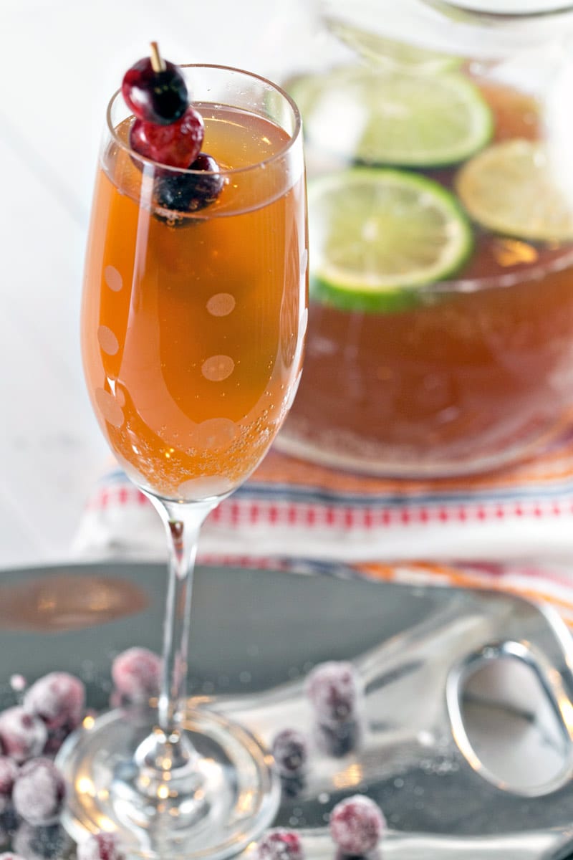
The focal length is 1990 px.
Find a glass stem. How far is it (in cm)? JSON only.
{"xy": [175, 636], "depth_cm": 56.7}
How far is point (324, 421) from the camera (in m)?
0.69
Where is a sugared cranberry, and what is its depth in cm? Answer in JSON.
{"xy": [169, 139], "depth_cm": 45.7}
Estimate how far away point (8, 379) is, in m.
0.78
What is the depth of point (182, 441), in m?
0.49
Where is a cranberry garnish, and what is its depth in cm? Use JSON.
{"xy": [155, 89], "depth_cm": 44.7}
